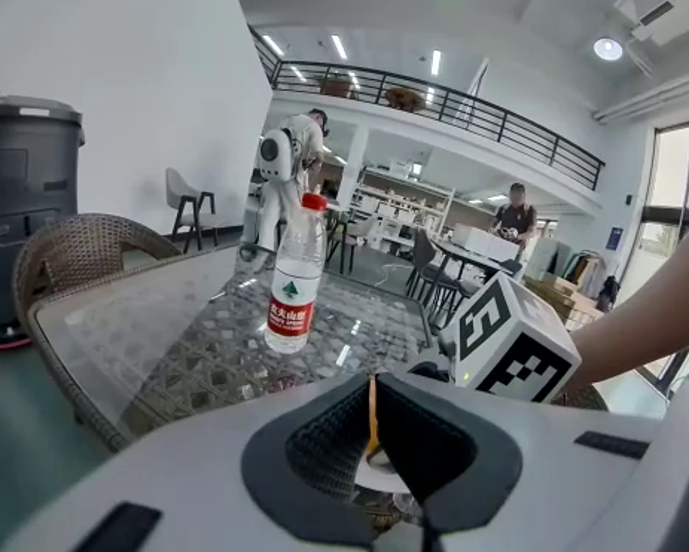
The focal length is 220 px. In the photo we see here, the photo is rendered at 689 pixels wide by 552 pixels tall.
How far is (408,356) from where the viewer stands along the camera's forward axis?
409 millimetres

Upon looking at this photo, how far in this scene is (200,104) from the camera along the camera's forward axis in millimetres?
1635

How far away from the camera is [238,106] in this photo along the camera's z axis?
2.098 m

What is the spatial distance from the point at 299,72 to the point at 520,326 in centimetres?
616.1

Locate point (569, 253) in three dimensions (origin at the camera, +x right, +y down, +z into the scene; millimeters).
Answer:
(4680, -430, 3382)

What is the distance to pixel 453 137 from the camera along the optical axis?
131.78 inches

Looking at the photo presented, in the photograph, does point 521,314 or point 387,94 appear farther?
point 387,94

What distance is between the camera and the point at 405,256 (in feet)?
15.044

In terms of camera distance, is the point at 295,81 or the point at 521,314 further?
the point at 295,81

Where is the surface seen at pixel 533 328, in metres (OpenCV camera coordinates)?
(0.107, 0.031, 0.102)

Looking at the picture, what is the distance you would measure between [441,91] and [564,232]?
432.1 cm

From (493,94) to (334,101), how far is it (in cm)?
342.4

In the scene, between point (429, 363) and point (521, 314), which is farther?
point (429, 363)

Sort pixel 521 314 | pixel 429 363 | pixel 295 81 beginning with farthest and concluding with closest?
pixel 295 81 > pixel 429 363 > pixel 521 314

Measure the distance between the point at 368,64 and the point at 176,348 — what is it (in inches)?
316.20

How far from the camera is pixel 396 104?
3.883 m

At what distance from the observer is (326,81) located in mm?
3862

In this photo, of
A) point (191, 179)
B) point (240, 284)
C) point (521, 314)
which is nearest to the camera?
point (521, 314)

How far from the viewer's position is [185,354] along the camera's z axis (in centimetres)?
26.5

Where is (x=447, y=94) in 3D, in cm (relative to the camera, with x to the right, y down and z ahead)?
(193.4, -356.8, 335.5)

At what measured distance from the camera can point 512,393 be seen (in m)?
0.110

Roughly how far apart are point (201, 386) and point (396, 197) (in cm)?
440.8

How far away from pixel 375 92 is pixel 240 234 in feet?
12.859
